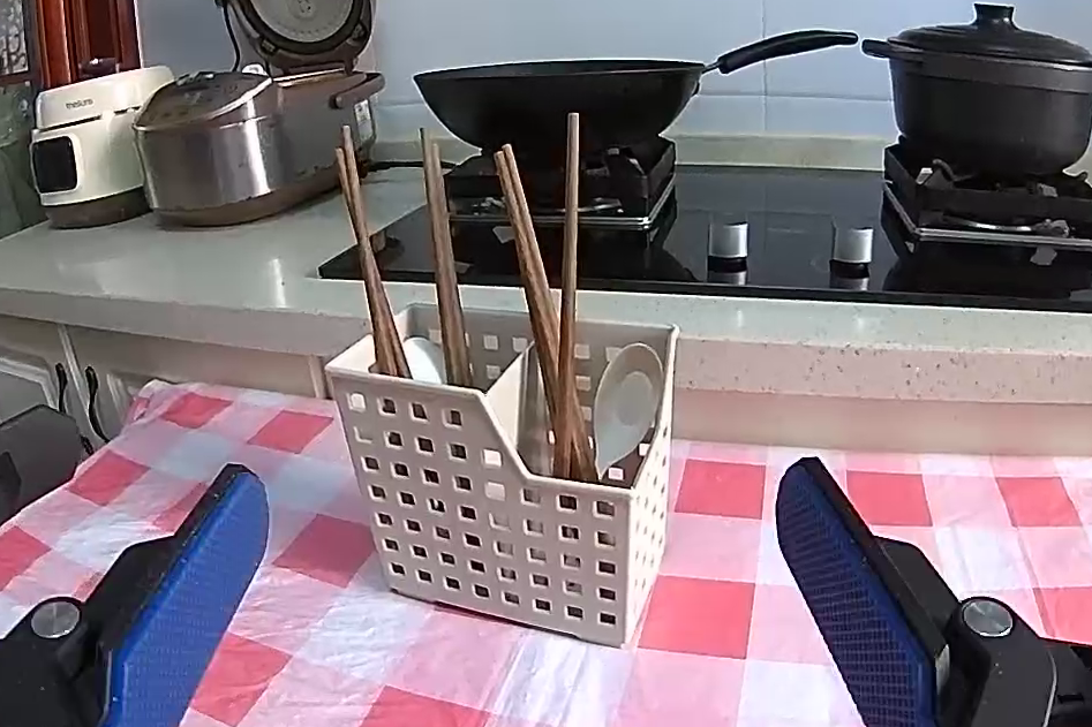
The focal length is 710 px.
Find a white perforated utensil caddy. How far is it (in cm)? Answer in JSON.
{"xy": [471, 530], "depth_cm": 33.0}
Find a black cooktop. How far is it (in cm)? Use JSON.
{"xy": [791, 207], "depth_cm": 71.0}
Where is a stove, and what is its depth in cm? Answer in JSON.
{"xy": [894, 234], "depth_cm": 60.5}
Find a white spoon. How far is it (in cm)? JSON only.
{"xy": [631, 385], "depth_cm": 34.8}
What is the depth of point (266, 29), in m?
1.048
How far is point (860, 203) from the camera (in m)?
0.706
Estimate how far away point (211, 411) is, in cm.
59.3
